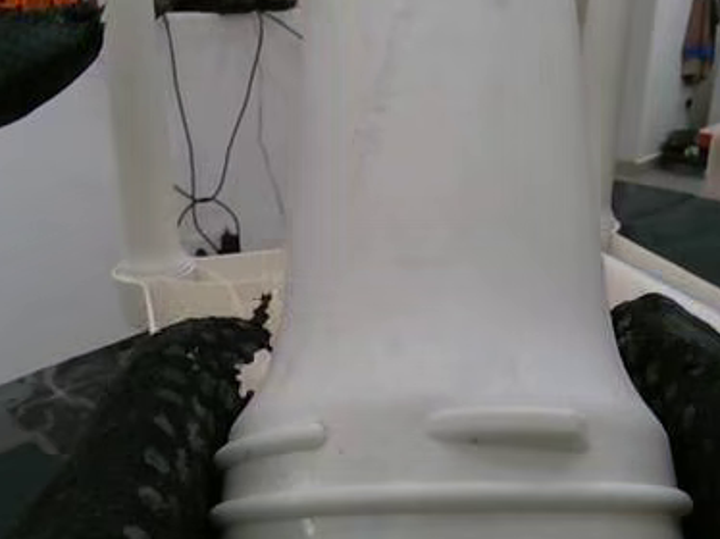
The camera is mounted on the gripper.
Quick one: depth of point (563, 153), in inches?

Roughly 3.0in.

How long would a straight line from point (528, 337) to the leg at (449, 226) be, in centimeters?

Roughly 1.2cm.

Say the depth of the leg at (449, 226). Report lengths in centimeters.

Roughly 7.2cm.

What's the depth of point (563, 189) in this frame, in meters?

Roughly 0.076m.

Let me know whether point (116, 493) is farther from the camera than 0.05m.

Yes.

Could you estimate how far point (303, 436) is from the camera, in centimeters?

Roughly 6.5cm.

